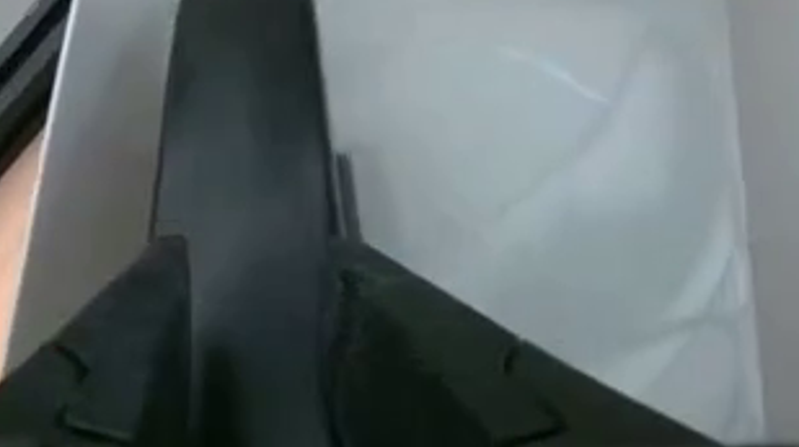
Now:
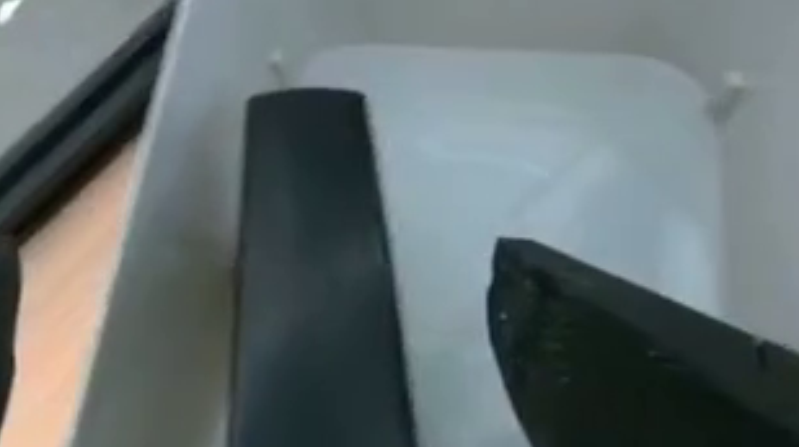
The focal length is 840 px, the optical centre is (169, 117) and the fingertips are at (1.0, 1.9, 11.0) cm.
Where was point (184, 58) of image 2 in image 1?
out of view
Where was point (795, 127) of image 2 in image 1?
out of view
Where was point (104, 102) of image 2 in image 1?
[53, 29]
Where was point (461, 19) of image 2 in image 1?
out of view
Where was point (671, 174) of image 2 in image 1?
[672, 40]
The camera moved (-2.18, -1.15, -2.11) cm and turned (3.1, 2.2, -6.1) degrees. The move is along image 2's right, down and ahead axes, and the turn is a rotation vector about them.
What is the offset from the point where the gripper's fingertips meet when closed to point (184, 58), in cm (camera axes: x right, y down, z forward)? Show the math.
Match in image 1: out of view, so can't triangulate
Depth ~ 19.4 cm
Right of the camera = (x - centre x) * depth / focal length = (184 - 169) * 19.4 / 840 = 0.3 cm
Down from the camera = (y - centre y) * depth / focal length = (58 - 117) * 19.4 / 840 = -1.4 cm
Offset = (right, down, depth) - fingertips = (0.3, -1.4, 19.4) - (1.0, 1.9, 11.0) = (-0.7, -3.3, 8.4) cm
Between the fingers? no
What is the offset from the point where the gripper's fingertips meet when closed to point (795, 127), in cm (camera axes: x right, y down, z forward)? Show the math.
Match in image 1: out of view, so can't triangulate
Depth ~ 18.1 cm
Right of the camera ~ 13.7 cm
Down from the camera ~ 0.2 cm
Offset = (right, down, depth) - fingertips = (13.7, 0.2, 18.1) - (1.0, 1.9, 11.0) = (12.7, -1.7, 7.1) cm
Between the fingers? no
